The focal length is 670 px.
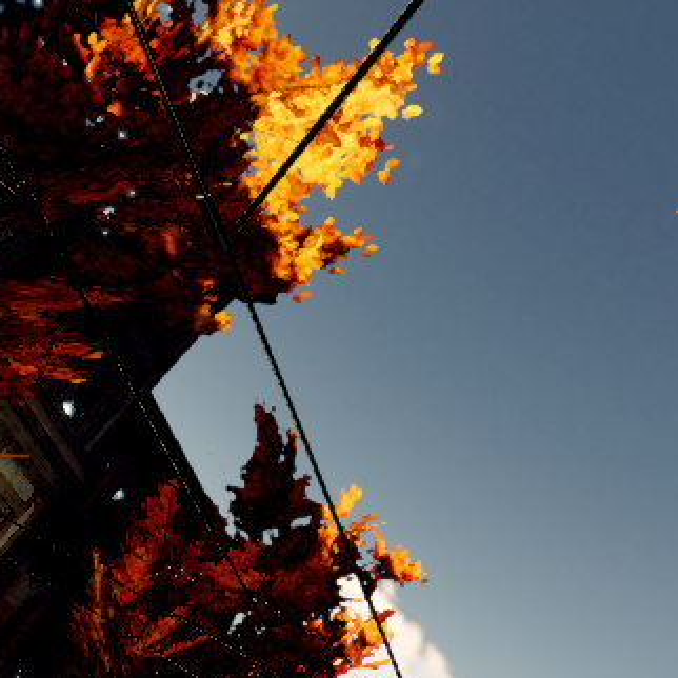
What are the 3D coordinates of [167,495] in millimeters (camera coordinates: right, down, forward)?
(-3194, 2763, 12810)

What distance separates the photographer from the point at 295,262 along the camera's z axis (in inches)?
310

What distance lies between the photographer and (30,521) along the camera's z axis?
13924mm

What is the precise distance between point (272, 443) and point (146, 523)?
298 cm

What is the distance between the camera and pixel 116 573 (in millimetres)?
11897

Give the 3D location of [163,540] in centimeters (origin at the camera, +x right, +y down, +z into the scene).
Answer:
(-324, 352, 1281)

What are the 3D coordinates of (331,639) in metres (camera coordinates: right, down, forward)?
(-0.28, 6.66, 16.94)

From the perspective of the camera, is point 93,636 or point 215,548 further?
point 215,548

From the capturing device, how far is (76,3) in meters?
8.22

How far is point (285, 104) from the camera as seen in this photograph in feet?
24.2

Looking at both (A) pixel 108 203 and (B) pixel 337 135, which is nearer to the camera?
(B) pixel 337 135

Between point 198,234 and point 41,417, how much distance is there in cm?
723

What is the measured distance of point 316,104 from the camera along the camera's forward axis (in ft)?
23.9

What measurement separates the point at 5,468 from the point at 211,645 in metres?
5.08

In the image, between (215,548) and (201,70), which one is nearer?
(201,70)

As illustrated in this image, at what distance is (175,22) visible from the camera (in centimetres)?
746

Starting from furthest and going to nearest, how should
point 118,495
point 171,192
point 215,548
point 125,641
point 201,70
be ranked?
point 118,495 > point 215,548 > point 125,641 > point 201,70 > point 171,192

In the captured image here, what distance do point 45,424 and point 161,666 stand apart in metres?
4.83

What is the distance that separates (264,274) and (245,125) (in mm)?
1803

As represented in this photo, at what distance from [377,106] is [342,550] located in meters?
9.16

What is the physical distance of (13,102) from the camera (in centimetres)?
679

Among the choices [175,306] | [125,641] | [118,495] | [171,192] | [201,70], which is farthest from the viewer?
[118,495]

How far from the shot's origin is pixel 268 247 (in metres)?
7.92
